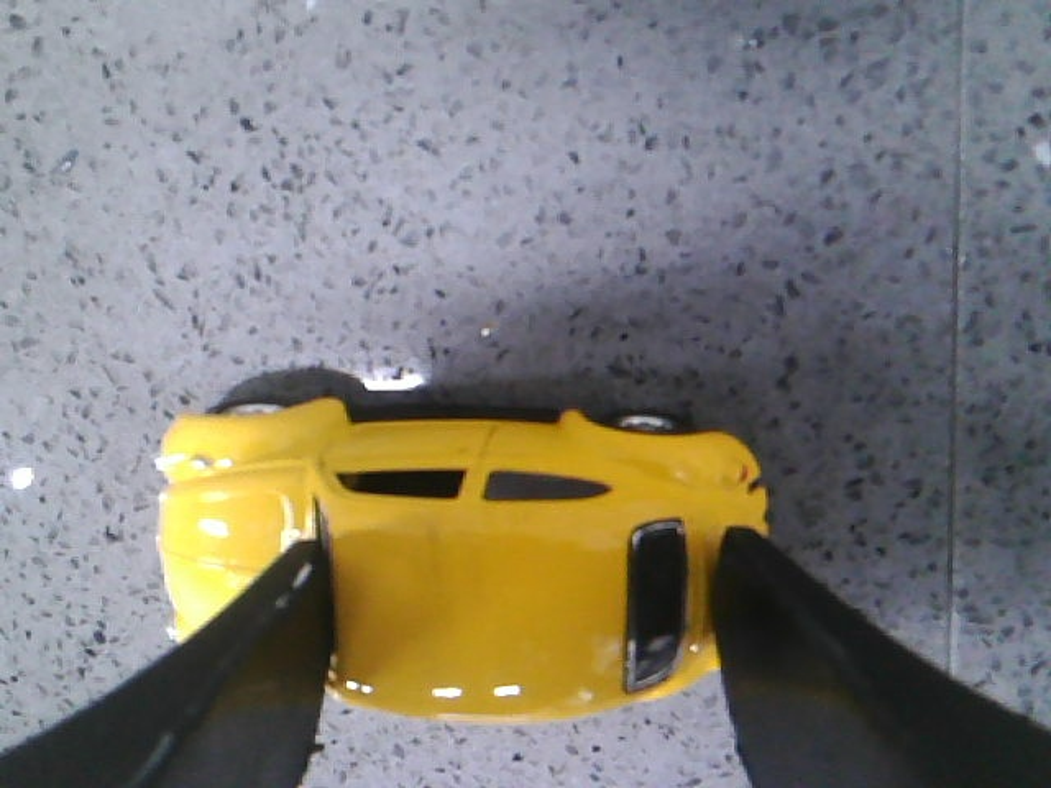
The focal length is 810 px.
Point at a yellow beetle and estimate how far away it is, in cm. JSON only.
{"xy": [523, 557], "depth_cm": 11.0}
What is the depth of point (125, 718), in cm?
7.2
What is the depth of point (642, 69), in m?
0.136
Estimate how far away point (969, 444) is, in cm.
14.3
